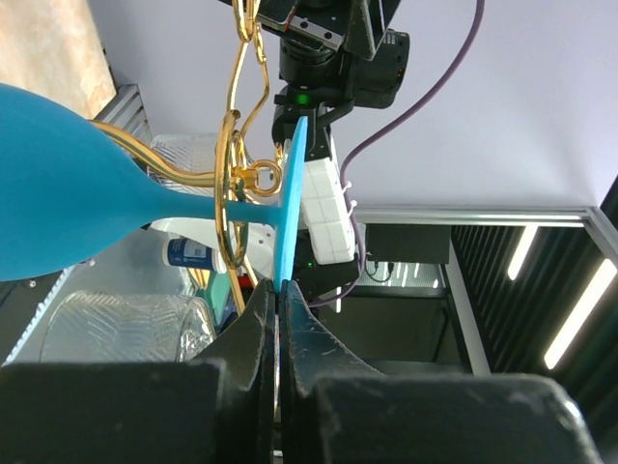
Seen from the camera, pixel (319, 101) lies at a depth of 43.1 centimeters.
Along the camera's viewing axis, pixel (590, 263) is 270.9 centimeters out.
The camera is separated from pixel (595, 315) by 263.2 centimeters.
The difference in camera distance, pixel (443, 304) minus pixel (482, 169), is 407.6 centimeters.
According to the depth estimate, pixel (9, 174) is 12.9 centimeters from the camera.
